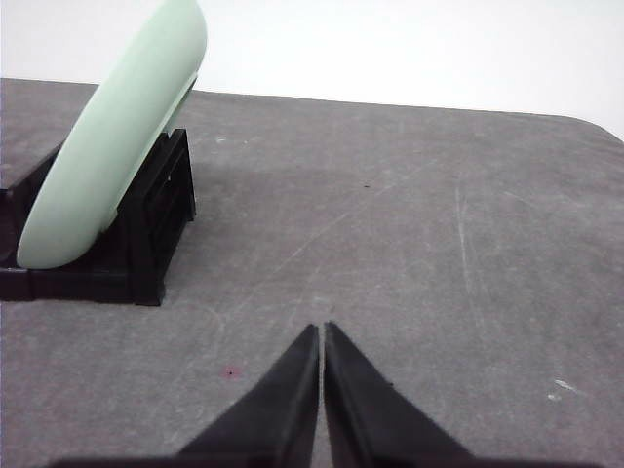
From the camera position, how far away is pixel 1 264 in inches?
10.91

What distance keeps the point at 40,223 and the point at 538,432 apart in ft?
0.892

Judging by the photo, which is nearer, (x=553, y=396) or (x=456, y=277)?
(x=553, y=396)

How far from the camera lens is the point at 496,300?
0.319m

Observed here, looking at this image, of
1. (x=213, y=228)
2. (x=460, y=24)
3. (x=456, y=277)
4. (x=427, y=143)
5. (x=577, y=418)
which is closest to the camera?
(x=577, y=418)

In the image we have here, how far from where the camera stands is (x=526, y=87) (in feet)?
2.193

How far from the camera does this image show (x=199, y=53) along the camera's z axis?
25.8cm

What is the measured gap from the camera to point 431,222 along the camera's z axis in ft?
1.323

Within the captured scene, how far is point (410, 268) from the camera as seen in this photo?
13.54 inches

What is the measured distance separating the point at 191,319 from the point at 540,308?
24.1cm

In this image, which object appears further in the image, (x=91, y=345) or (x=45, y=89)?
(x=45, y=89)

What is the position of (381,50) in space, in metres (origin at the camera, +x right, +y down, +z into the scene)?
(0.090, -0.268, 0.649)

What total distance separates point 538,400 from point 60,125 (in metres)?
0.566

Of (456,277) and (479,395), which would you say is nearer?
(479,395)

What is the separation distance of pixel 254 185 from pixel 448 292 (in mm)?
219

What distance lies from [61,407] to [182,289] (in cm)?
10.2

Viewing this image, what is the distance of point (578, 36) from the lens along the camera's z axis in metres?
0.629

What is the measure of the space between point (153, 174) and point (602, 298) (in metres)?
0.328

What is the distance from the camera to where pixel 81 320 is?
276 millimetres

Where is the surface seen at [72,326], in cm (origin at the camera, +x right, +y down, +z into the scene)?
(-15.2, 5.7, 27.2)

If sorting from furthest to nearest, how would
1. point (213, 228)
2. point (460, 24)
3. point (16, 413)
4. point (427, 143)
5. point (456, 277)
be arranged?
1. point (460, 24)
2. point (427, 143)
3. point (213, 228)
4. point (456, 277)
5. point (16, 413)

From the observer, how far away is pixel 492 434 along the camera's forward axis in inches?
9.07

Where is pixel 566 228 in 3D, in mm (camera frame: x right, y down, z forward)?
(228, -4, 411)
